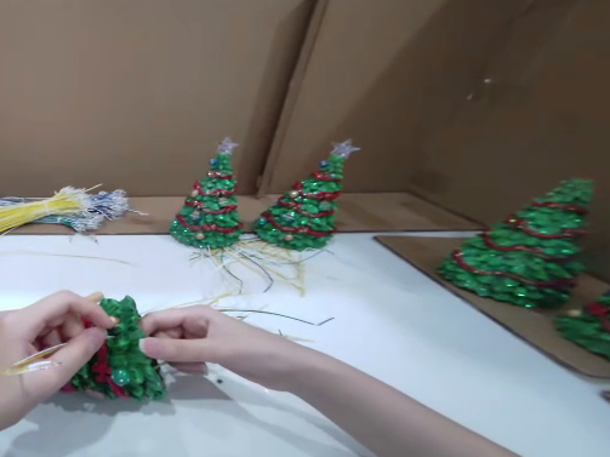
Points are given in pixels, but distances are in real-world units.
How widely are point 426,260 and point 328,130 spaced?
32.6 cm

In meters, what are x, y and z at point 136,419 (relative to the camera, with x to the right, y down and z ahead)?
(-0.111, 0.198, 0.289)

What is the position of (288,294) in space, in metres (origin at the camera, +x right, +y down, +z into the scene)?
(-0.015, 0.102, 0.515)

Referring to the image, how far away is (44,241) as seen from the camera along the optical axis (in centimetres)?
47.9

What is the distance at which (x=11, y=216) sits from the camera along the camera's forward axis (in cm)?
46.6

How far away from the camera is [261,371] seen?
0.298 m

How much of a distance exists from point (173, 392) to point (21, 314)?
18.3 centimetres

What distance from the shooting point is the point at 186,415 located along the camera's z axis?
0.312 metres

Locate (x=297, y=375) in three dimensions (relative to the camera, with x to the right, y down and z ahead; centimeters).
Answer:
(-0.4, 13.0, 30.6)

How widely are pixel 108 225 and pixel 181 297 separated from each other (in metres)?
0.211

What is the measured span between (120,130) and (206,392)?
52.5 cm

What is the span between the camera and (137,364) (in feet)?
0.861

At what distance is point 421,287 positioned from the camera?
60.3cm

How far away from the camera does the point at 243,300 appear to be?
479 millimetres

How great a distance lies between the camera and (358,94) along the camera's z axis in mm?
780

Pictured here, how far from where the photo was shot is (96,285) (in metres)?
0.417
